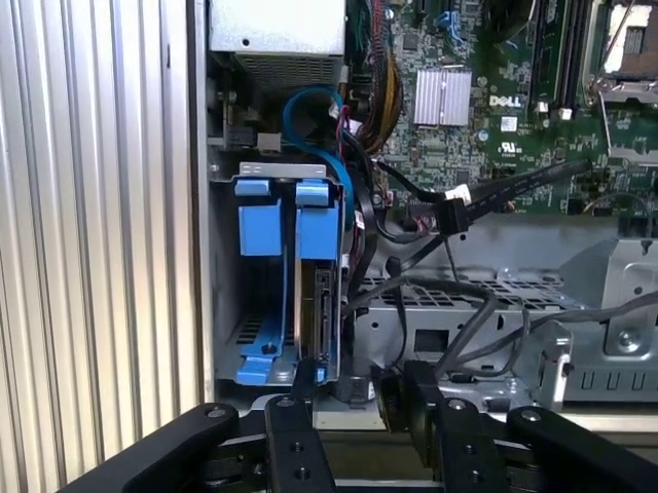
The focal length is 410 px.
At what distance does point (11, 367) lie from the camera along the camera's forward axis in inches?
15.34

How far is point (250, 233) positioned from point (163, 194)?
18.9cm

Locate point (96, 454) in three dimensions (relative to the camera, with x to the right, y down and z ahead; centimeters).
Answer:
(-23.7, 20.6, 40.7)

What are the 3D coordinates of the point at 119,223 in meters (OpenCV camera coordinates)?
(-0.190, -0.025, 0.365)

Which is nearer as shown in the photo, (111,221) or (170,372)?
(111,221)

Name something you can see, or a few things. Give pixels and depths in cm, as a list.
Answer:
- loose black connector (449,215): 16.2 cm
- disk (321,309): 22.1 cm

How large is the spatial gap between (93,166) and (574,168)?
0.42m

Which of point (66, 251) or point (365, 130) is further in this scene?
point (66, 251)

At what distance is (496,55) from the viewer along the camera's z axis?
1.065 feet

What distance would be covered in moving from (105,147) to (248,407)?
267 mm

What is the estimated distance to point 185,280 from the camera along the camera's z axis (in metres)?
0.38

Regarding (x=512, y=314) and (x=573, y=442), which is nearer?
(x=573, y=442)

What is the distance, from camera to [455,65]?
1.048 ft

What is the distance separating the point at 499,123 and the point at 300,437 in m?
0.32

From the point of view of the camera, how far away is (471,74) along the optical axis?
32.7 cm

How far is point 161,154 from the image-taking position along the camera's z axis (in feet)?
1.17

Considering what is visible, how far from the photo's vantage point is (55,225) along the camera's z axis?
36.3 cm

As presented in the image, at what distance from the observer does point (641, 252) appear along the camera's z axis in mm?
275
